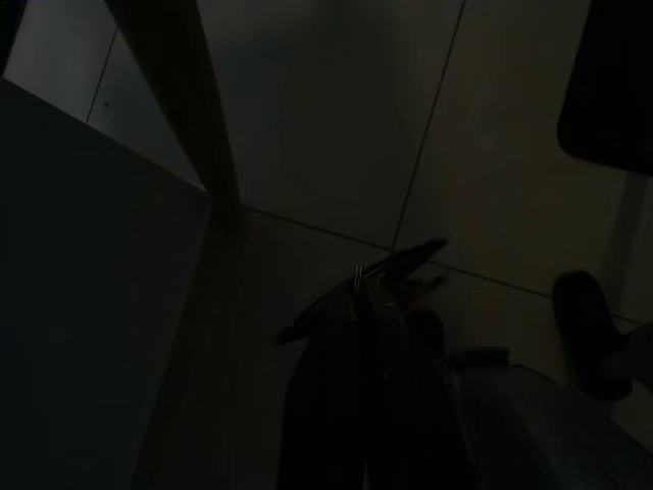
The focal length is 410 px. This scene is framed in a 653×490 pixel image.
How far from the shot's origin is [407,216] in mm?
649

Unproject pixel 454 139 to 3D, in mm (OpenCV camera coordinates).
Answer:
(208, -173, 655)

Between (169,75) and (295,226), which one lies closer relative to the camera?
(169,75)

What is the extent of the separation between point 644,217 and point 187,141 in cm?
67.9

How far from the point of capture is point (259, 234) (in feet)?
2.16

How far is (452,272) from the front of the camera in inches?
25.19

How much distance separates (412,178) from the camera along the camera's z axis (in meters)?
0.65

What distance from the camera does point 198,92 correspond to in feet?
0.95

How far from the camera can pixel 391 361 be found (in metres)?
0.07

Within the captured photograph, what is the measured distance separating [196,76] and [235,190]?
226 millimetres

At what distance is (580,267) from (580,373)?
6.27 inches

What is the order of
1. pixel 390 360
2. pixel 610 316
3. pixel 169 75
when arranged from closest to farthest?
pixel 390 360
pixel 169 75
pixel 610 316

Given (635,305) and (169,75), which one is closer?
(169,75)

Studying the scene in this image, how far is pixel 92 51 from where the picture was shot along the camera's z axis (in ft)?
2.21

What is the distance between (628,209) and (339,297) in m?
0.71

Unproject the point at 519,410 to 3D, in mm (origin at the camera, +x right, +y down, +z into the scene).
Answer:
(103, 86, 214)

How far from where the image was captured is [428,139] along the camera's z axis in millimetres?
656

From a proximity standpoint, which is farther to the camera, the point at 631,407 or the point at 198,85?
the point at 631,407

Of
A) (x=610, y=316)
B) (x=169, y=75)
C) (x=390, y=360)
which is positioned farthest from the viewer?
(x=610, y=316)

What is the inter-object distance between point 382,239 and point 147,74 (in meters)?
0.45

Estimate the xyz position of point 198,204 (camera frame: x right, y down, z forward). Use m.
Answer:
(-0.162, -0.054, 0.523)

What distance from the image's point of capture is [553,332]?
62.9 cm

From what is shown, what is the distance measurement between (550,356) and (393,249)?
0.961 ft
